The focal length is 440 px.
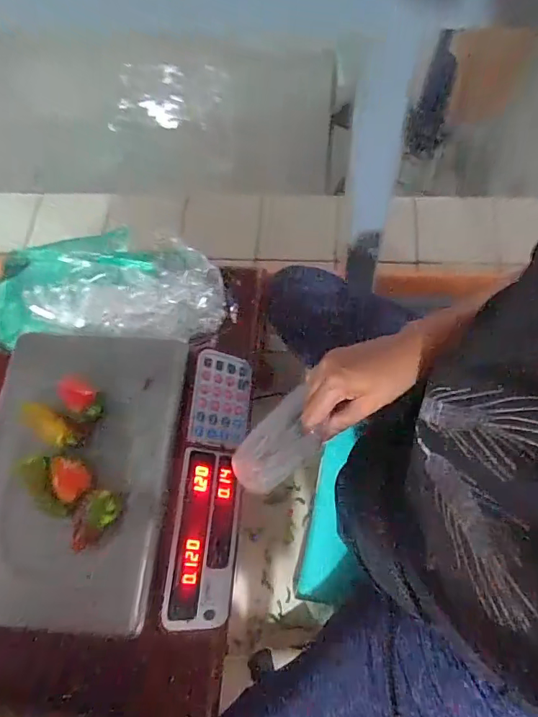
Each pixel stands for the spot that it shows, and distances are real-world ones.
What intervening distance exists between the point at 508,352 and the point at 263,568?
797mm

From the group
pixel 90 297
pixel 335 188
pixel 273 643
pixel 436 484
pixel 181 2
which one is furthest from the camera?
pixel 335 188

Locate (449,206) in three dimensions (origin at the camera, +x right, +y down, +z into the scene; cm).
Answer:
(41.6, -34.4, 99.7)

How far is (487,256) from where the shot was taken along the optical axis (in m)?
1.050

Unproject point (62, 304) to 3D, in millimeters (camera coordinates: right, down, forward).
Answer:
(-277, -70, 633)

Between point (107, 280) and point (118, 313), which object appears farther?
point (107, 280)

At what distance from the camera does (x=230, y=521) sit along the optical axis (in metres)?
0.558

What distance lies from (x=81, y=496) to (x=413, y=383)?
37.6cm

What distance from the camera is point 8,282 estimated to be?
74.5 cm

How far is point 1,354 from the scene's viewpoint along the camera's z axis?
0.725 m

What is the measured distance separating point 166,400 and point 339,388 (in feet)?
0.870

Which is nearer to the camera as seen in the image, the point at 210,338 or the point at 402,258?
the point at 210,338

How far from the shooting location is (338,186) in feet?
3.310

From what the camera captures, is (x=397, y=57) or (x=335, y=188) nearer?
(x=397, y=57)

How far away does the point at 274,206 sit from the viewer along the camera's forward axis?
5.019ft

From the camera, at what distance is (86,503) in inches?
19.50

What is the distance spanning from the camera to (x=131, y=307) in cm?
62.7

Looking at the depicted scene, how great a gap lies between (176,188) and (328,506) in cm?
113.4

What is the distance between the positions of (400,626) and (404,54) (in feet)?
2.304

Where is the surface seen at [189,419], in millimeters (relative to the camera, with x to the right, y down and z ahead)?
(-100, 80, 573)

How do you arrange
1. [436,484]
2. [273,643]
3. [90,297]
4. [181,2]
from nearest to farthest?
[436,484], [181,2], [90,297], [273,643]

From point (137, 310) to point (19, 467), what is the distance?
0.793 feet

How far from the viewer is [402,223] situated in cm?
103.2
